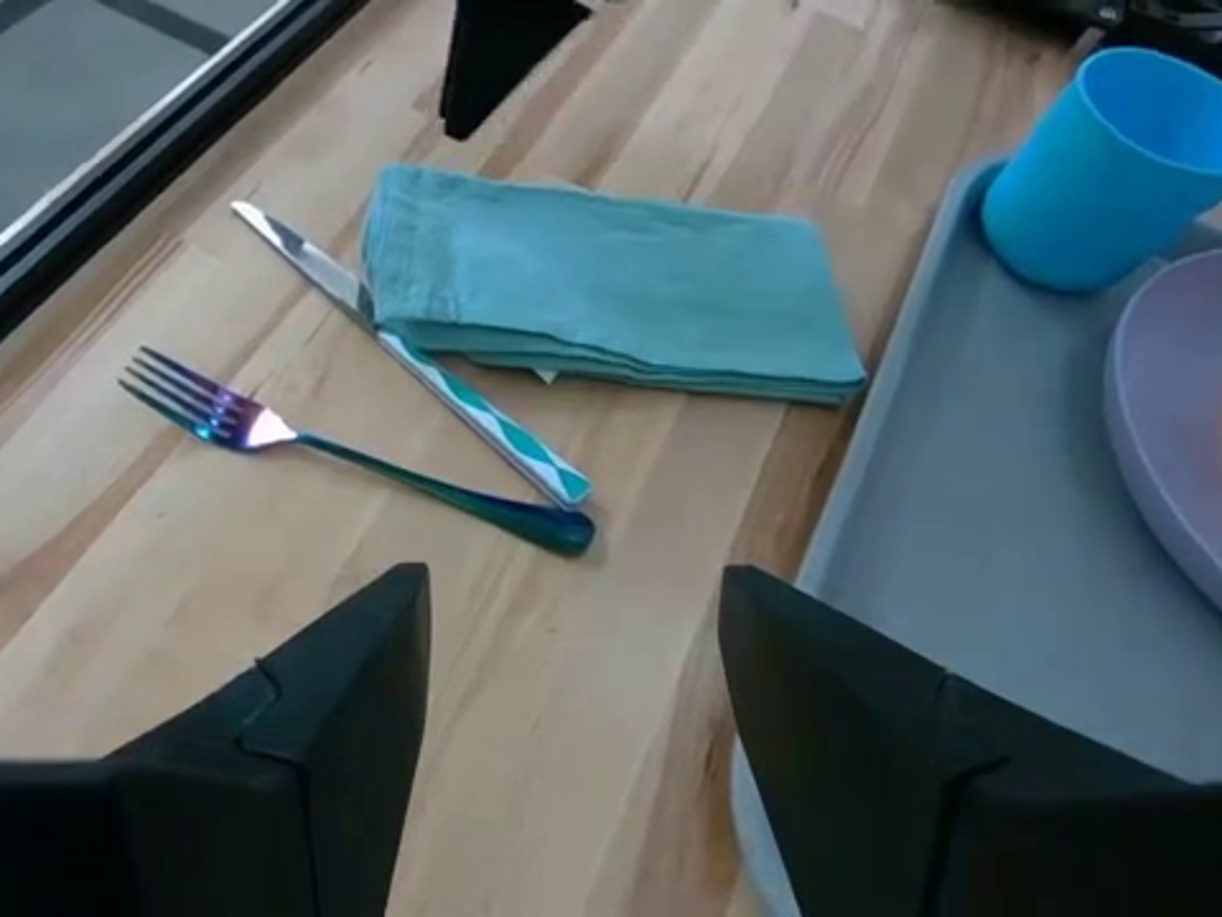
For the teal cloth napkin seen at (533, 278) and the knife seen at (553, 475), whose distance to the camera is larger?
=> teal cloth napkin
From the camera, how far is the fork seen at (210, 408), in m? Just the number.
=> 0.354
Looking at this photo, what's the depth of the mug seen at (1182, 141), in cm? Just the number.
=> 40.7
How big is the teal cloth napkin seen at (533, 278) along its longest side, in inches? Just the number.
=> 9.4
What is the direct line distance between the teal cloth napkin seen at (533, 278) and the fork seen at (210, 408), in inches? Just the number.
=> 6.5
